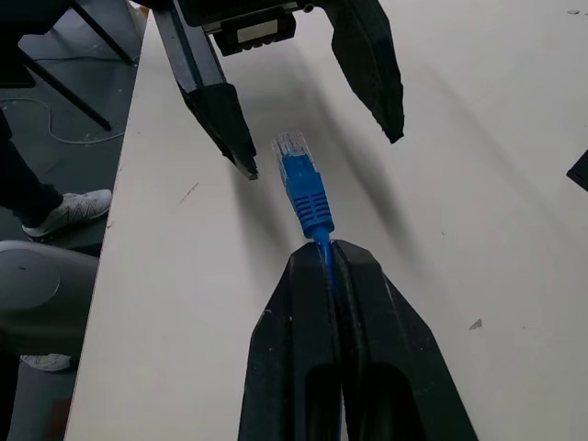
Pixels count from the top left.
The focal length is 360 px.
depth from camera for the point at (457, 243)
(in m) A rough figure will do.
approx. 0.17 metres

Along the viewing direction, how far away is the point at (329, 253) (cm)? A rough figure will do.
approx. 9 centimetres

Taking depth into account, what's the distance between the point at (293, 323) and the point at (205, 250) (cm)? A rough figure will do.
approx. 12 centimetres

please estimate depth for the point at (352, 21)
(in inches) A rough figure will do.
approx. 5 inches

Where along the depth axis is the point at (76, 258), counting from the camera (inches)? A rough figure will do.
approx. 14 inches

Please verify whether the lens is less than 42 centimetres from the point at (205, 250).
yes

